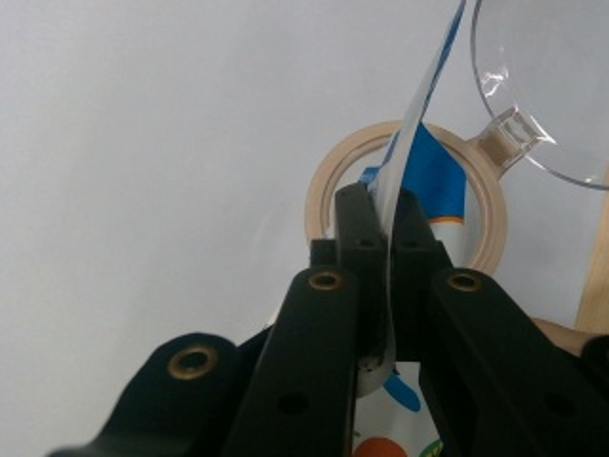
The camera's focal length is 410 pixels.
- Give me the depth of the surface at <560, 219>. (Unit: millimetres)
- About 244 millimetres
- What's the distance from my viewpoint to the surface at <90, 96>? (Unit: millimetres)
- About 281 millimetres
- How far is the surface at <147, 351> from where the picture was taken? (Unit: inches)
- About 9.8 inches
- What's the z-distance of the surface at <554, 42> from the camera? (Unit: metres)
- About 0.262 metres
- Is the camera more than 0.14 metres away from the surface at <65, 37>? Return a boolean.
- True
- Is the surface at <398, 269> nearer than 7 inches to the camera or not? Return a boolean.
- True
